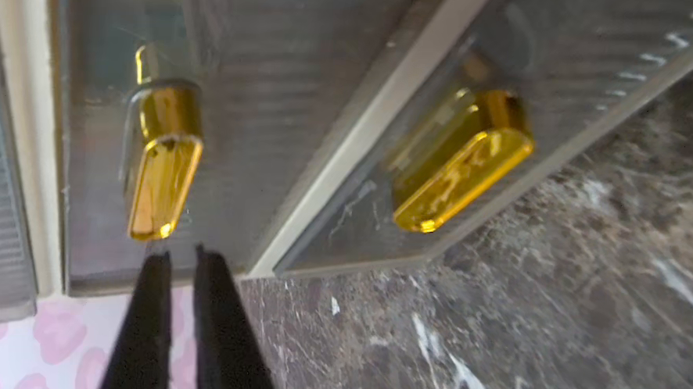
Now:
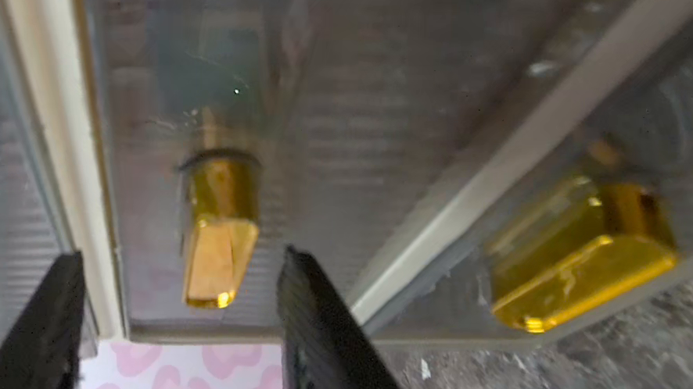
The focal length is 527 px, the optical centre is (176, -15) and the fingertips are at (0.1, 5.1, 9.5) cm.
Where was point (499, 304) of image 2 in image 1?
[399, 210]
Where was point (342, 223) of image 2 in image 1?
[269, 150]
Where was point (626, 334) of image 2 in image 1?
[496, 239]
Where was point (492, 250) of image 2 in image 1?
[392, 165]
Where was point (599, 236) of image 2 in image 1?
[477, 133]
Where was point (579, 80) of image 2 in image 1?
out of view
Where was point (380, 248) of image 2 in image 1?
[301, 173]
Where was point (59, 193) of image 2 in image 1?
[13, 129]
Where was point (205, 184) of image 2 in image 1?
[154, 112]
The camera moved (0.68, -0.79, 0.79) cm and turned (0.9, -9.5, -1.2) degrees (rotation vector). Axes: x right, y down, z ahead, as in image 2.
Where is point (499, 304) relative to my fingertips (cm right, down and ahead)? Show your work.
Match in image 1: (399, 210)
Lens distortion: small
Corrected for the turn = (399, 210) rotated by (-0.9, 9.5, 1.2) degrees = (508, 247)
Disparity in y = 247 - 304 = -57 px
Pixels from centre = 247 - (-15) = 262 px
Depth = (focal length · move down - pixels from centre · move ahead) / disparity = (527 · (-0.79) - 262 · 0.79) / (-57) = (-416.33 - 206.98) / (-57) = -623.31 / (-57) = 10.9 cm
Right of the camera ≈ 6.7 cm
Down from the camera ≈ 6.2 cm
From the fingertips = (right, down, depth) - fingertips = (6.7, 6.2, 10.9) - (0.1, 5.1, 9.5) = (6.6, 1.1, 1.4) cm
Would the fingertips close on that exact spot? no
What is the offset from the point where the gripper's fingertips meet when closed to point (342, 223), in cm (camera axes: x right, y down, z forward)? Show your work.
Match in image 1: (269, 150)
Lens distortion: small
Corrected for the turn = (269, 150) rotated by (-0.9, 9.5, 1.2) degrees = (360, 170)
Disparity in y = 170 - 223 = -53 px
Pixels from centre = 170 - (-15) = 185 px
Depth = (focal length · move down - pixels from centre · move ahead) / disparity = (527 · (-0.79) - 185 · 0.79) / (-53) = (-416.33 - 146.15) / (-53) = -562.48 / (-53) = 10.6 cm
Right of the camera ≈ 3.3 cm
Down from the camera ≈ 4.5 cm
From the fingertips = (right, down, depth) - fingertips = (3.3, 4.5, 10.6) - (0.1, 5.1, 9.5) = (3.2, -0.6, 1.1) cm
Would the fingertips close on that exact spot? maybe
